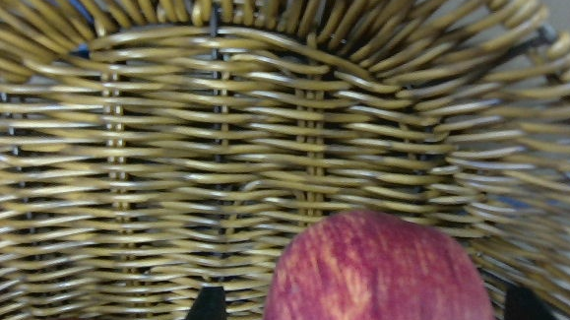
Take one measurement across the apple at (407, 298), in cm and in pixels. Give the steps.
Real size: about 5.6 cm
Edge pixels: (267, 298), (488, 298)
Size in pixels = 488 - 267 = 221 px
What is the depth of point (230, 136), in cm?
17.4
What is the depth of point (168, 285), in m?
0.193
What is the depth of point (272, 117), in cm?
17.5
